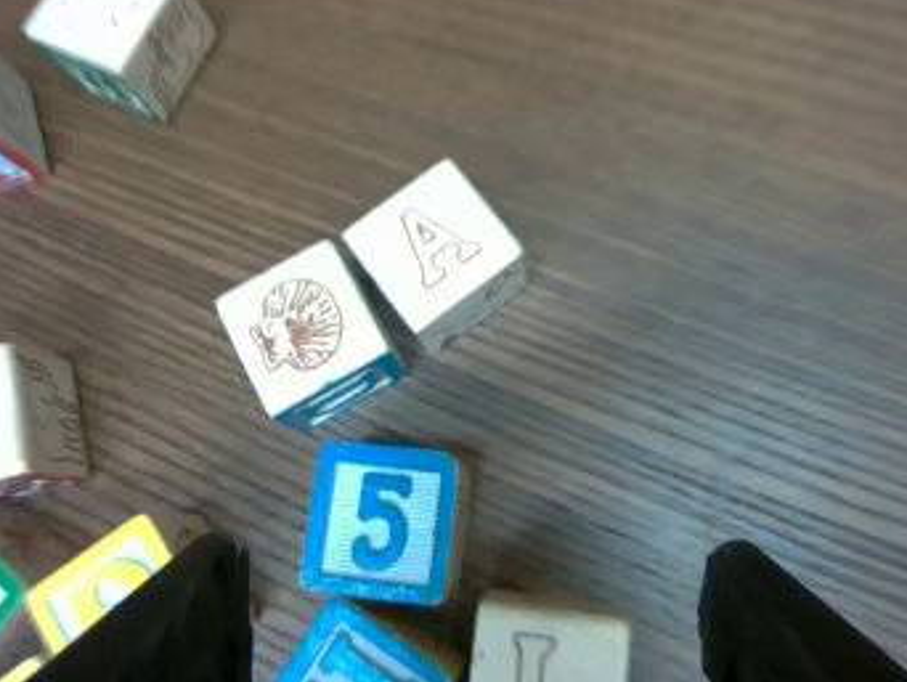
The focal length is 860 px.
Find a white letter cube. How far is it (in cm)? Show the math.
Pixel: (436, 248)
Edge pixels: (384, 296), (494, 214)
Size in pixels = √((494 − 384)² + (296 − 214)²) = 137 px
Actual size ≈ 3.1 cm
Depth = focal length × actual size / size in pixels = 860 × 3.1 / 137 = 19.5 cm
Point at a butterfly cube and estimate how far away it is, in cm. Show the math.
Pixel: (319, 354)
Edge pixels: (271, 268), (346, 408)
Size in pixels = √((346 − 271)² + (408 − 268)²) = 159 px
Actual size ≈ 3.7 cm
Depth = focal length × actual size / size in pixels = 860 × 3.7 / 159 = 20.0 cm
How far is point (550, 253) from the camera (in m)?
0.23
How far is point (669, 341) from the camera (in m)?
0.22
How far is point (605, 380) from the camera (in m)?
0.21
